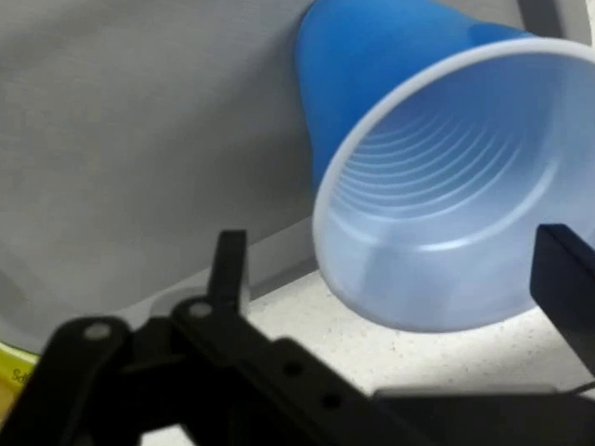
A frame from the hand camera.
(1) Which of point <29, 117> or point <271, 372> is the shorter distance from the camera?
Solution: point <271, 372>
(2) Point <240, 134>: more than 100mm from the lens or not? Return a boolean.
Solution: true
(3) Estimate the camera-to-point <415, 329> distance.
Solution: about 185mm
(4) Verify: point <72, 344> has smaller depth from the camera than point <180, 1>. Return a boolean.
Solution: true
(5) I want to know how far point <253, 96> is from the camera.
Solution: about 258mm
